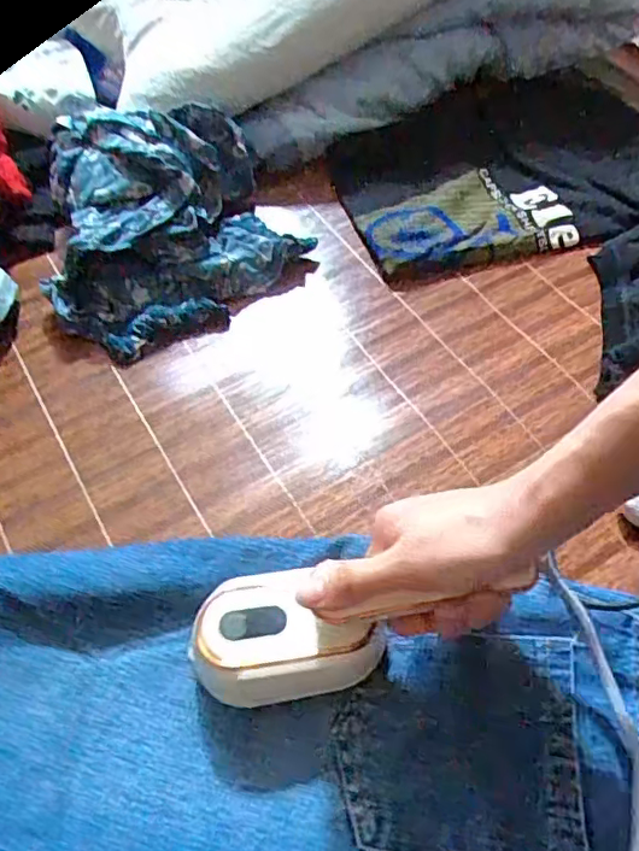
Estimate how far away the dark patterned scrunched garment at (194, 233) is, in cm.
60.4
